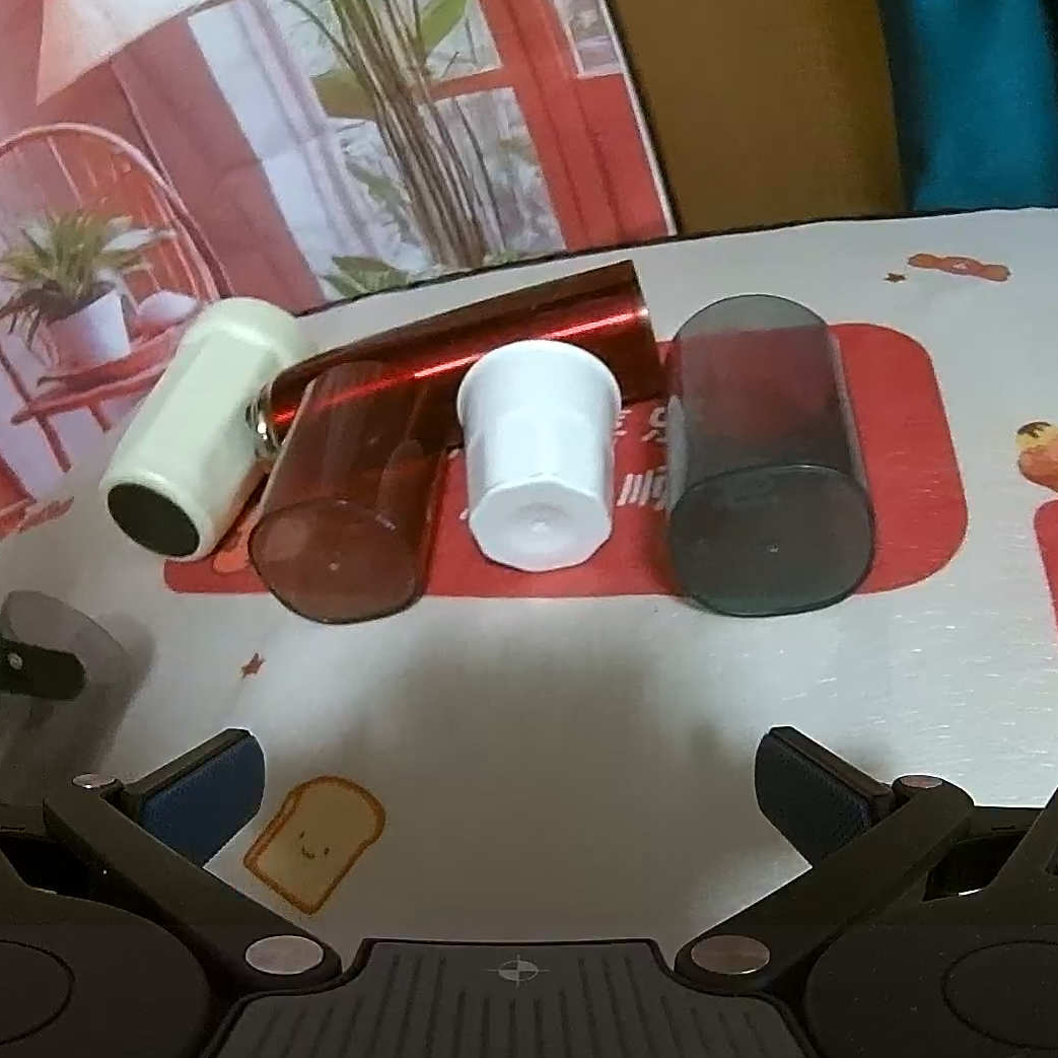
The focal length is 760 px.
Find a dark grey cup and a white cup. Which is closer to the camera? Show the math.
Dark grey cup: pixel (764, 465), depth ~ 19.3 cm
White cup: pixel (539, 453), depth ~ 25.1 cm
Compare the depths: 19.3 < 25.1
Closer to the camera: dark grey cup
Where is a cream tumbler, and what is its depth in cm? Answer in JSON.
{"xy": [196, 434], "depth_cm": 34.3}
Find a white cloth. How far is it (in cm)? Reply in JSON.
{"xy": [748, 709], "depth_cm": 20.8}
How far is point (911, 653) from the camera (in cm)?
20.0
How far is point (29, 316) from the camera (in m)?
0.828
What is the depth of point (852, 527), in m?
0.199
